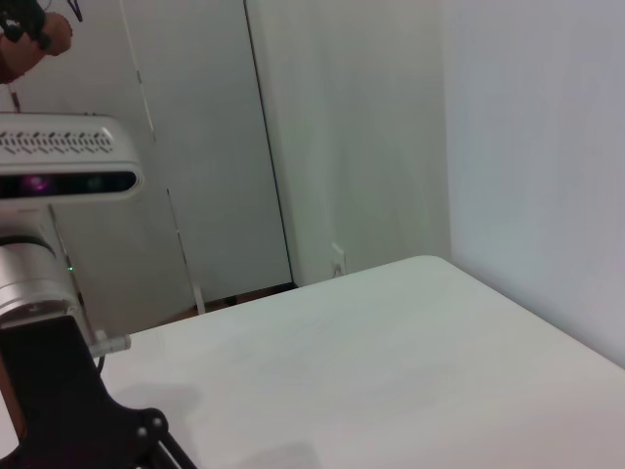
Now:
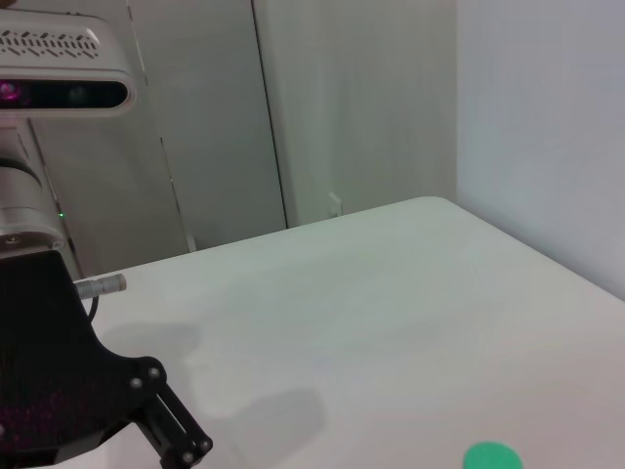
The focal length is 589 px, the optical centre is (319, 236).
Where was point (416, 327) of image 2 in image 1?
[411, 389]
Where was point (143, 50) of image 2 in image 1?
[151, 109]
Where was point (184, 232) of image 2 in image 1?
[190, 282]
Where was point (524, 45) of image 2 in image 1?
[506, 120]
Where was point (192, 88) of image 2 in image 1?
[199, 144]
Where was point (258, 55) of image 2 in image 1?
[261, 111]
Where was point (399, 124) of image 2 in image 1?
[397, 181]
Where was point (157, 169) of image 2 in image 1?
[164, 222]
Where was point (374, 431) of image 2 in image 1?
out of view
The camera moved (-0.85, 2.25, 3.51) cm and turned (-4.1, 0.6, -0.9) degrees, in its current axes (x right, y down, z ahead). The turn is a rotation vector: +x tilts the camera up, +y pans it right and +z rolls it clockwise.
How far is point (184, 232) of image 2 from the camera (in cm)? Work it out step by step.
In image 1: (190, 282)
Lens distortion: small
Corrected for the turn = (190, 282) rotated by (4.1, -0.6, 0.9) degrees = (184, 238)
Disparity in y = 238 - 232 = 6 px, too small to triangulate
Depth ≈ 218.2 cm
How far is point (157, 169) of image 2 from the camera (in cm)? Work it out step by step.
In image 1: (164, 222)
Lens distortion: small
Corrected for the turn = (164, 222) rotated by (4.1, -0.6, 0.9) degrees = (157, 177)
Disparity in y = 177 - 169 = 8 px, too small to triangulate
Depth ≈ 207.3 cm
